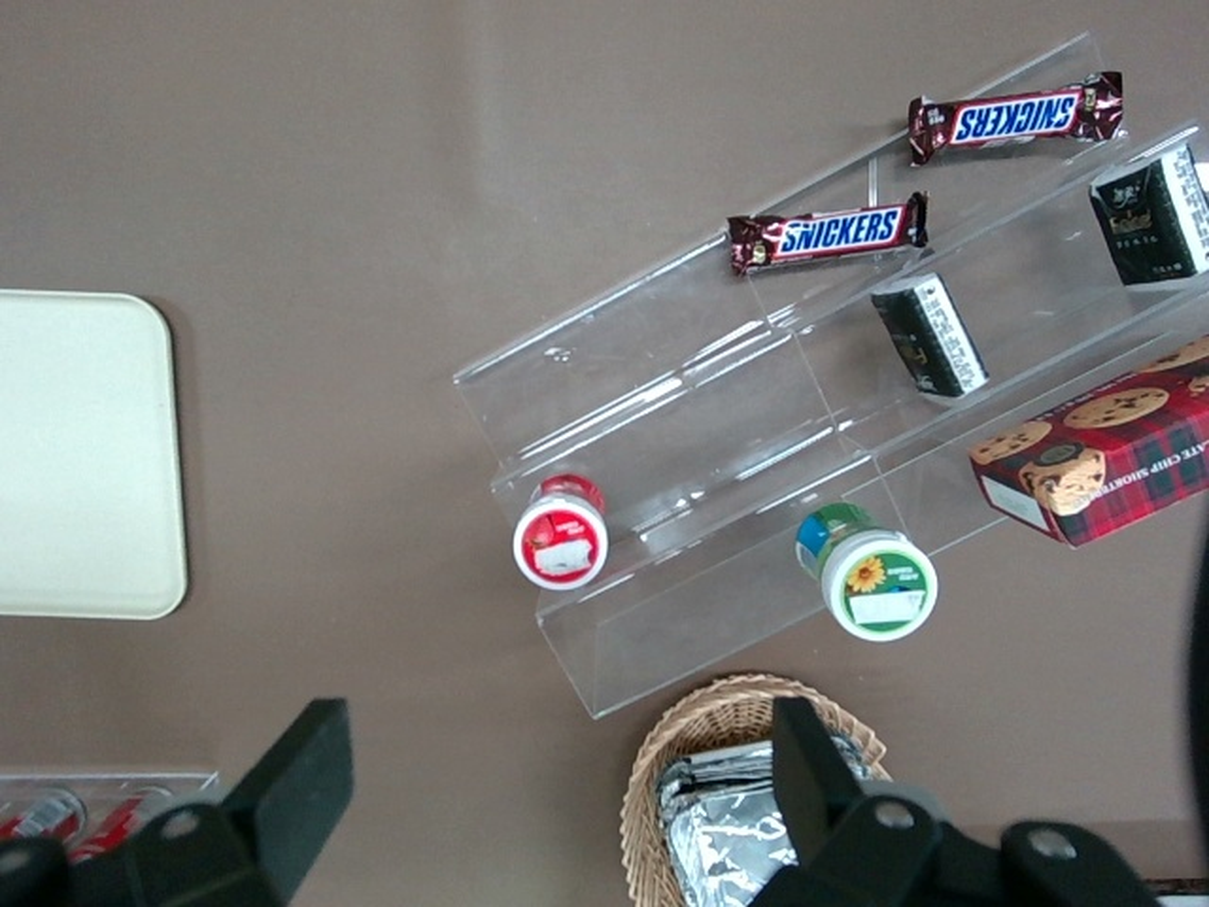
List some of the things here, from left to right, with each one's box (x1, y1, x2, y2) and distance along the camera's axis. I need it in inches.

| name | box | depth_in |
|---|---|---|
| clear plastic organizer | [455, 132, 1209, 716] | 22.4 |
| white jar | [514, 474, 608, 591] | 15.8 |
| wicker basket | [622, 675, 890, 907] | 23.7 |
| silver foil package | [656, 735, 871, 907] | 20.8 |
| Snickers candy bar | [729, 193, 928, 276] | 20.1 |
| white jar | [797, 505, 939, 642] | 13.9 |
| Snickers candy bar | [873, 274, 988, 399] | 17.1 |

